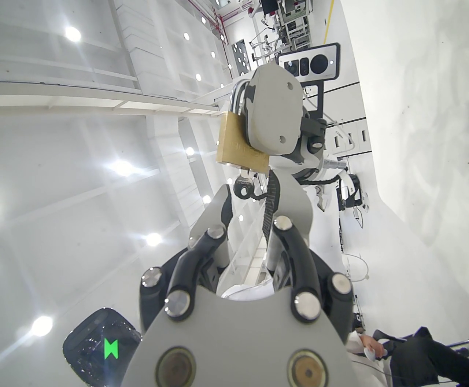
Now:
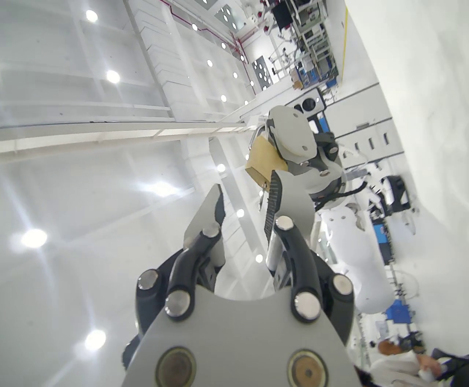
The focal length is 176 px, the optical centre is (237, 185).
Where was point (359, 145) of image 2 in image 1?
[324, 142]
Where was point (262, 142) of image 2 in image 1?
moved
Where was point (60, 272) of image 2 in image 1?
out of view
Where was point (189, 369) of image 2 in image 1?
on the gripper
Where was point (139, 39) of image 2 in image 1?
out of view
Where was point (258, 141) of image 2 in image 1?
moved
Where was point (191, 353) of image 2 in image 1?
on the gripper
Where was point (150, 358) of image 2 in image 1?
on the gripper
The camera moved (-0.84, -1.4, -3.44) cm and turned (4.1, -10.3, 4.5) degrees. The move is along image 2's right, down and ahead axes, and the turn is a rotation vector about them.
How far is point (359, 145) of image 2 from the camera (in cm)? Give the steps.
Match in image 1: (324, 142)
Lens distortion: small
With the camera's turn undone = (324, 142) rotated by (-4.1, 10.3, -4.5) degrees = (362, 142)
Parallax in x = 362 - 359 = 3 px, too small to triangulate
Depth ~ 180.2 cm
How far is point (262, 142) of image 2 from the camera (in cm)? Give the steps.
Match in image 1: it moved, so can't triangulate
Depth ~ 18.7 cm
